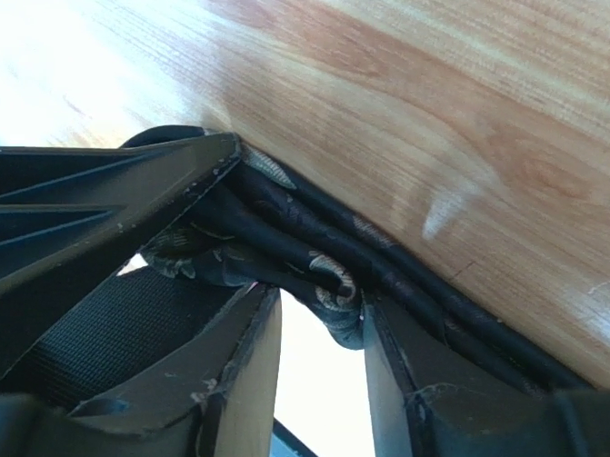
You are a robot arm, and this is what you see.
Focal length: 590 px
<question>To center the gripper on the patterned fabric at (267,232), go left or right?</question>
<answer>Left.</answer>
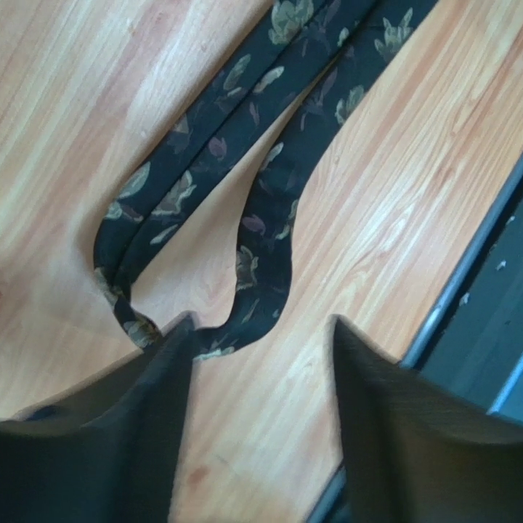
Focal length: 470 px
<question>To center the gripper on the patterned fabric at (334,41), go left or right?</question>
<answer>Right.</answer>
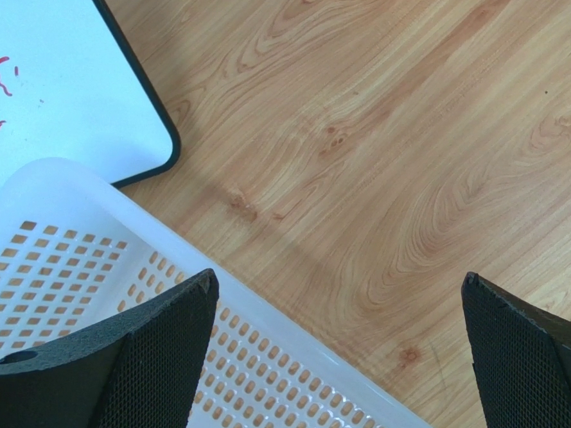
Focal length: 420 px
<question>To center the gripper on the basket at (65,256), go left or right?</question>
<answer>Left.</answer>
